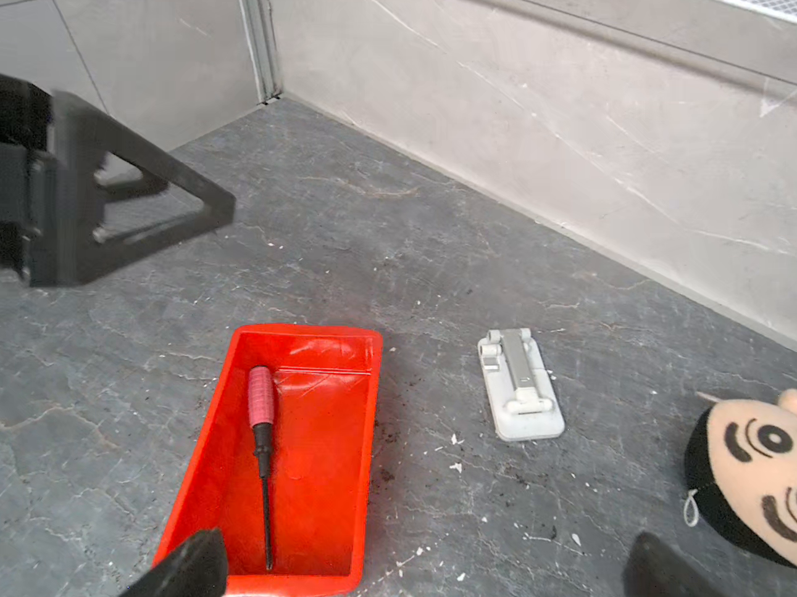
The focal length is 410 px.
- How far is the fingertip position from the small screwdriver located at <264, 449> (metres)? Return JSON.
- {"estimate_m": 0.302}
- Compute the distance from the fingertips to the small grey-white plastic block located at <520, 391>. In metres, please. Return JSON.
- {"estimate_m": 0.313}
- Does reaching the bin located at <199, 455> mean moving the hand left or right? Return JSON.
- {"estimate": "left"}
